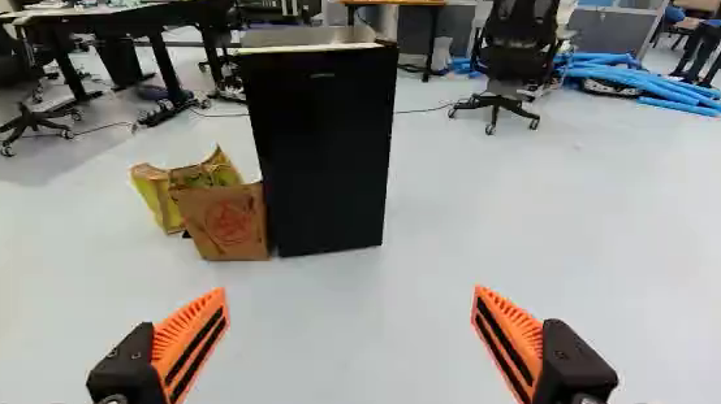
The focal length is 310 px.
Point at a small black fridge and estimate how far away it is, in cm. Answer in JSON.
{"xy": [318, 83], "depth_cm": 88.9}
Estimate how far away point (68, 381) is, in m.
0.906
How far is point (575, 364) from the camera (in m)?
0.119
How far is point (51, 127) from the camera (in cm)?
219.0
